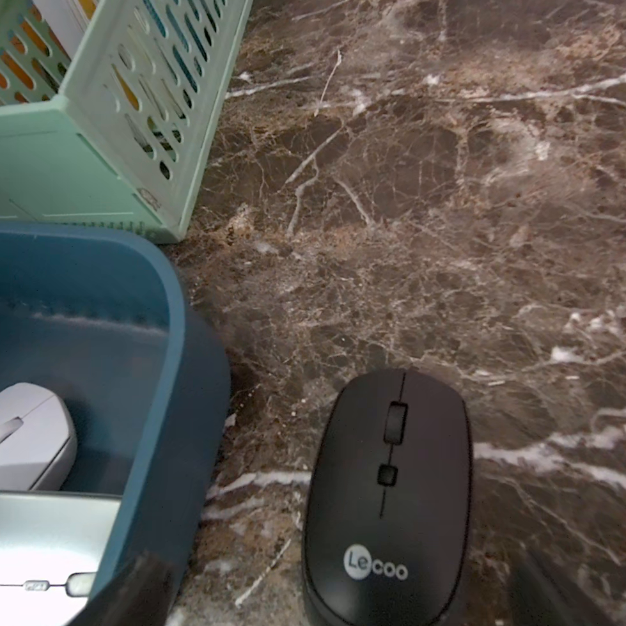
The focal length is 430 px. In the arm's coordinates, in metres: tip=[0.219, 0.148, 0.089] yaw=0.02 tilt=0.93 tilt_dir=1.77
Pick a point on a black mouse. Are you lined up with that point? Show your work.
Black mouse: pixel (389, 502)
Going straight down, the gripper lands at: (370, 571)
Offset right in the image: about 0.007 m
Offset up in the image: about 0.019 m
Image right, in the arm's axes = (cos(yaw), sin(yaw)) = (cos(0.02), sin(0.02)) = (1.000, 0.020)
Image up, in the arm's axes = (-sin(yaw), cos(yaw)) = (-0.020, 1.000)
Move = offset right * image right + offset up * image up = 0.007 * (1.000, 0.020) + 0.019 * (-0.020, 1.000) = (0.007, 0.019) m
Target = tip + move = (0.219, 0.148) + (0.007, 0.019) = (0.226, 0.167) m
Length of the move = sqrt(0.007^2 + 0.019^2) = 0.02025 m
Lined up (within 0.02 m)? 0.02025 >= 0.02, so no
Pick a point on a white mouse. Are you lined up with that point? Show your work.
White mouse: pixel (10, 449)
Going straight down, the gripper lands at: (370, 571)
Offset right in the image: about -0.159 m
Offset up in the image: about 0.042 m
Image right, in the arm's axes = (cos(yaw), sin(yaw)) = (cos(0.02), sin(0.02)) = (1.000, 0.020)
Image up, in the arm's axes = (-sin(yaw), cos(yaw)) = (-0.020, 1.000)
Move = offset right * image right + offset up * image up = -0.159 * (1.000, 0.020) + 0.042 * (-0.020, 1.000) = (-0.160, 0.039) m
Target = tip + move = (0.219, 0.148) + (-0.160, 0.039) = (0.059, 0.187) m
Length of the move = sqrt((-0.160)^2 + 0.039^2) = 0.165 m
Lined up (within 0.02 m)? 0.165 >= 0.02, so no
